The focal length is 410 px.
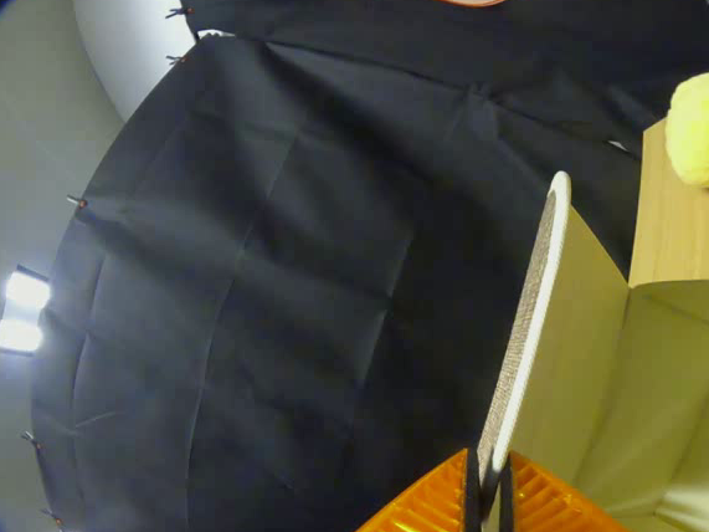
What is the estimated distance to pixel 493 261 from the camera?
965 mm

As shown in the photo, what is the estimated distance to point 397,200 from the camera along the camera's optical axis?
0.988 meters

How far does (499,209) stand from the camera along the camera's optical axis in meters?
0.967

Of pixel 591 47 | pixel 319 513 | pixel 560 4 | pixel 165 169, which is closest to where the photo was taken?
pixel 560 4

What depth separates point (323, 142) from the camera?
1.017 metres

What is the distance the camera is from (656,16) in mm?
450

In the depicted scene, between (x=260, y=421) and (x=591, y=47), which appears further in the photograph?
(x=260, y=421)

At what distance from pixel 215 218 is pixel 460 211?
2.061ft

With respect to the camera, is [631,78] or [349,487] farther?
[349,487]

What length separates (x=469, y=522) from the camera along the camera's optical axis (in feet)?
0.282

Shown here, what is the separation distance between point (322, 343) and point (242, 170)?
1.779 ft

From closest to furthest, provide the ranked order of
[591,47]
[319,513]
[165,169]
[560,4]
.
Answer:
[560,4]
[591,47]
[319,513]
[165,169]

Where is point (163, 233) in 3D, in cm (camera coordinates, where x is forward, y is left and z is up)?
(102.2, 53.0, 10.4)

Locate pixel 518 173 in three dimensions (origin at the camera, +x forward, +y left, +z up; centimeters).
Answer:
(93.3, -39.4, 27.2)

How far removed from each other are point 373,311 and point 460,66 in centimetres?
74.0

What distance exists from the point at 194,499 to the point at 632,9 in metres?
1.641

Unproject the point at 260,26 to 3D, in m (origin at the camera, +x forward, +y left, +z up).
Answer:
(1.008, 0.355, 0.800)

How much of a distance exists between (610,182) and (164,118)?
1.298 m

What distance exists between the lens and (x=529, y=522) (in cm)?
8.1

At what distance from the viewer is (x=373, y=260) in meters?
0.976

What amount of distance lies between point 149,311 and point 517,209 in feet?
3.292

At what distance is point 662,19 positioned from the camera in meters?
0.447
